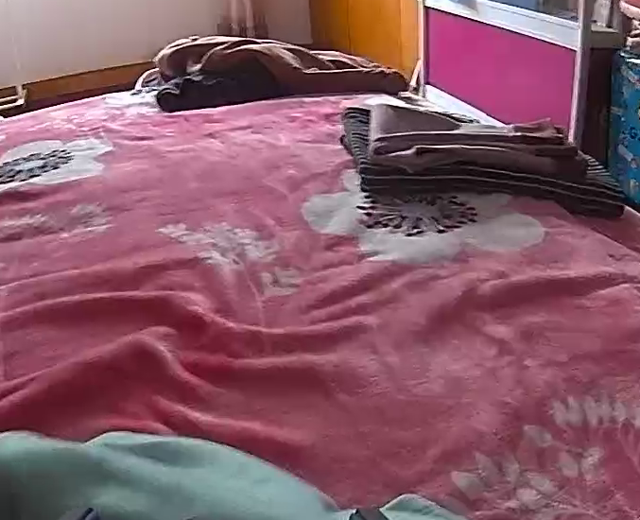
Which has more distance from the camera: the spot at pixel x=572, y=337 or the spot at pixel x=163, y=250?
The spot at pixel x=163, y=250 is further.
the depth at the spot at pixel x=474, y=0?
Roughly 2114 millimeters from the viewpoint.
Is the spot at pixel x=314, y=67 nearer the camera than the spot at pixel x=534, y=494, or is it the reverse?
The spot at pixel x=534, y=494 is closest.
Which is closer: the spot at pixel x=365, y=83, the spot at pixel x=477, y=195?
The spot at pixel x=477, y=195 sits closer.
